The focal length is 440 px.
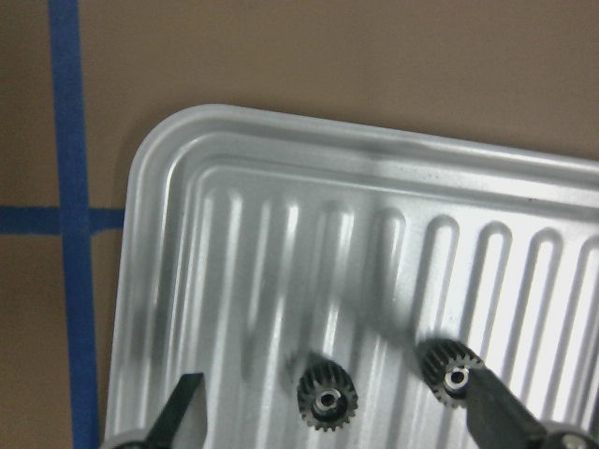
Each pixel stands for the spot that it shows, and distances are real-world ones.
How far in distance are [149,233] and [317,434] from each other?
0.329 feet

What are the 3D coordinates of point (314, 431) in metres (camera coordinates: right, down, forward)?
(0.005, 0.081, 0.169)

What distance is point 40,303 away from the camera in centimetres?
15.7

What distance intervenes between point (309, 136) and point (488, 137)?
67mm

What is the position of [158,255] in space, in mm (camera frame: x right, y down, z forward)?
(-51, 11, 155)

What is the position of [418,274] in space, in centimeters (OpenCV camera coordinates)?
(4.4, 1.9, 16.4)

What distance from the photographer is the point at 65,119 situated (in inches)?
5.91

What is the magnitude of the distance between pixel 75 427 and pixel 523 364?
17.5 cm

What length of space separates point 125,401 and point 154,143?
9.2 centimetres

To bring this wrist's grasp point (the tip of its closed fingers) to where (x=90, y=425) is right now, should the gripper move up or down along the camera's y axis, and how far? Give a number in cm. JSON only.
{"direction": "down", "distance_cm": 1.9}

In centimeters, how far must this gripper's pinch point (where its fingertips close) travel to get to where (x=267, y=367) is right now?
2.5

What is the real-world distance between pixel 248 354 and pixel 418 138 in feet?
0.327

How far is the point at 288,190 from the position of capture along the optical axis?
157 millimetres

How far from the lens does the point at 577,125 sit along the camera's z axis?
0.530 feet

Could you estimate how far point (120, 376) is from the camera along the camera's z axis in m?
0.153

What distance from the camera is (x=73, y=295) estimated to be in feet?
0.518

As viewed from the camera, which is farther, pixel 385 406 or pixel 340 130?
pixel 385 406

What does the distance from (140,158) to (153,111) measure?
2.1cm

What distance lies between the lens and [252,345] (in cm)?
16.3

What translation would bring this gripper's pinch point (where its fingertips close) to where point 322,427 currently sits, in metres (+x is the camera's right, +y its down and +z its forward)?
(-0.004, 0.016, -0.003)

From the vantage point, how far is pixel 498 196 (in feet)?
0.531

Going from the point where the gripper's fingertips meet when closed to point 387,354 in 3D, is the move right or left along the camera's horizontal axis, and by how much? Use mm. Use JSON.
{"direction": "right", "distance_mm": 21}

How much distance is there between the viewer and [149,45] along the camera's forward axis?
0.488ft
